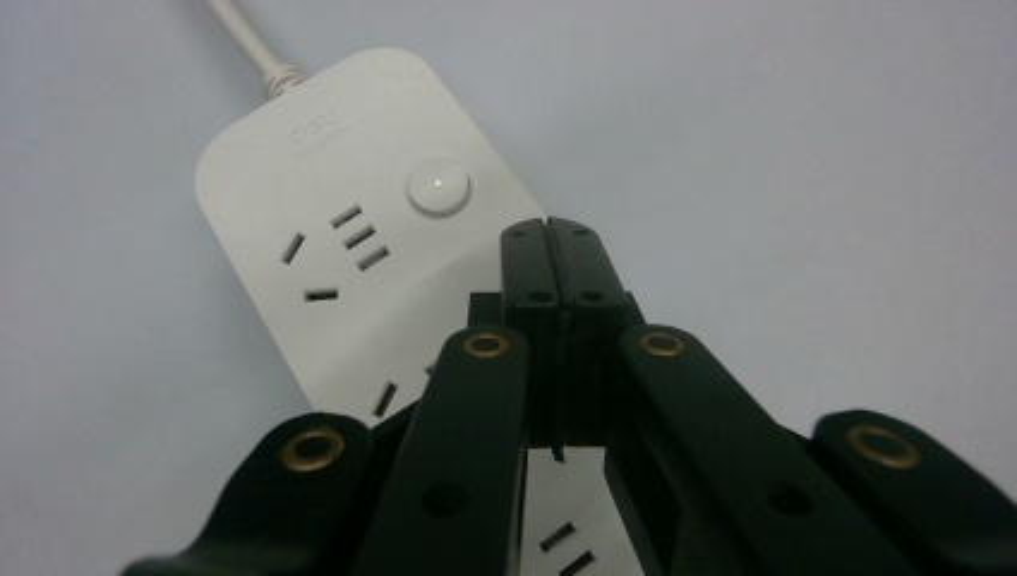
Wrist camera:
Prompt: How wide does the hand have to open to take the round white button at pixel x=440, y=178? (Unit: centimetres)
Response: 1.5 cm

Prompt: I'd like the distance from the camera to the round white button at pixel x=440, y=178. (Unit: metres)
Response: 0.127 m

